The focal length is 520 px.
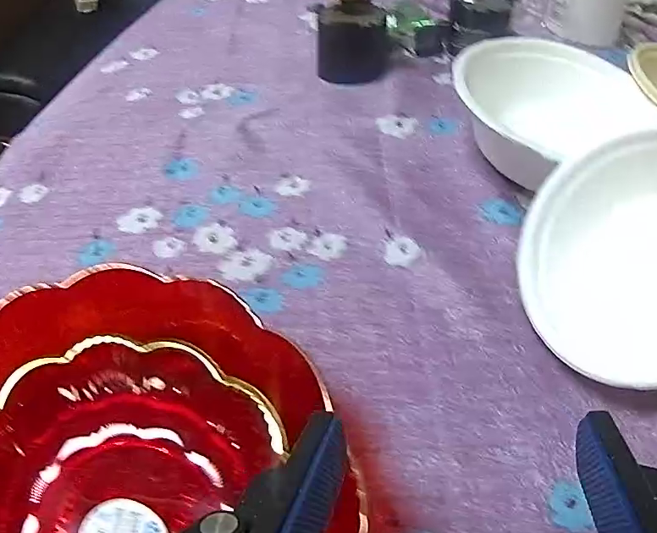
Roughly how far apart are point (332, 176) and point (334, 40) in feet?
0.450

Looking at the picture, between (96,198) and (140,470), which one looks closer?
(140,470)

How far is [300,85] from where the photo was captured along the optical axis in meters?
0.415

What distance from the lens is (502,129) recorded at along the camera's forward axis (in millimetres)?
266

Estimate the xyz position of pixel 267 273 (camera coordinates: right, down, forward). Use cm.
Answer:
(-3.3, 0.4, 27.7)

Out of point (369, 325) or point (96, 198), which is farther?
point (96, 198)

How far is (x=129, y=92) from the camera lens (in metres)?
0.416

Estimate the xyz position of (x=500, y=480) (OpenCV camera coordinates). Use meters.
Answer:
(0.068, 0.089, 0.193)

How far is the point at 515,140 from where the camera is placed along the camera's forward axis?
26.1 cm

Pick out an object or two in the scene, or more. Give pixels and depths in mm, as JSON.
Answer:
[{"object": "worktop", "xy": [378, 156], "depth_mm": 339}, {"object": "dark pot", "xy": [349, 41], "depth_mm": 388}]

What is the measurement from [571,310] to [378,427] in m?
0.110

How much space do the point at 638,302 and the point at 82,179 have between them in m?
0.353

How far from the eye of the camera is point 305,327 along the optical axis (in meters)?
0.253

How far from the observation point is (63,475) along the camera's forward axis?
7.79 inches

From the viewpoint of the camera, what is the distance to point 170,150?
1.169 feet

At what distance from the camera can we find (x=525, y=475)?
193 mm

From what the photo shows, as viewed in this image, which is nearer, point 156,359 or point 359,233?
point 156,359

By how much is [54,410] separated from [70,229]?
136 mm
